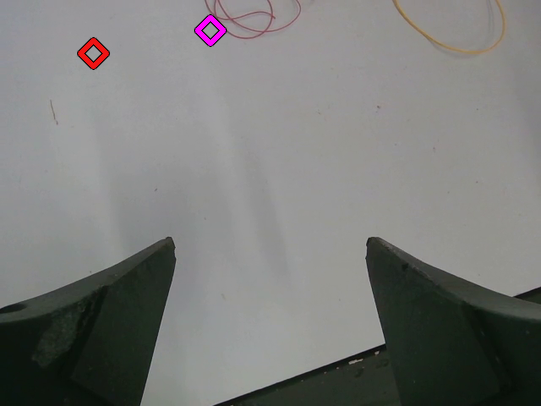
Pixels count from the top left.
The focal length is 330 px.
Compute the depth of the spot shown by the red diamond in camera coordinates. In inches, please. 13.0
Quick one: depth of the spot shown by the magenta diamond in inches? 13.9
